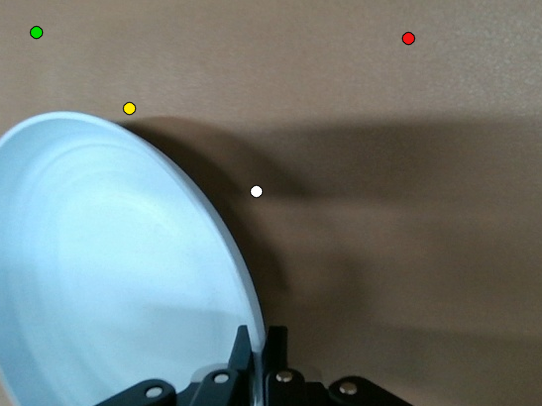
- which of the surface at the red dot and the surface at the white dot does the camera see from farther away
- the surface at the white dot
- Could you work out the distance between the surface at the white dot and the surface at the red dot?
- 82 millimeters
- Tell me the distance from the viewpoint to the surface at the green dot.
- 198 millimeters
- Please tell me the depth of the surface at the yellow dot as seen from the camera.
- 183 millimeters
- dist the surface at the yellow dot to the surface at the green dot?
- 68 millimeters
